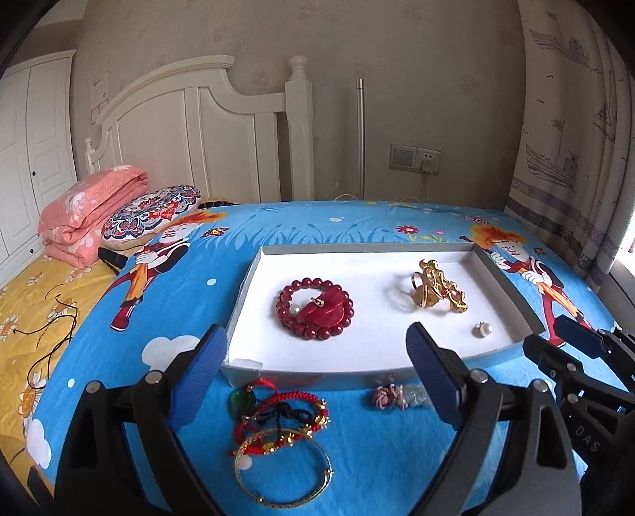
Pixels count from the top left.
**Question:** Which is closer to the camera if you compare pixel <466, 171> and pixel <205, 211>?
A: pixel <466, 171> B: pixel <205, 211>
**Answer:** B

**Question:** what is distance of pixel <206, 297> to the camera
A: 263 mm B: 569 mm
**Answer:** A

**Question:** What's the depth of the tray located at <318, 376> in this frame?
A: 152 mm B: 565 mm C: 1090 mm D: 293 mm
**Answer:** A

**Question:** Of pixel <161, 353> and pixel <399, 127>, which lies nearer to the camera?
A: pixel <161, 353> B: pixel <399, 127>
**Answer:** A

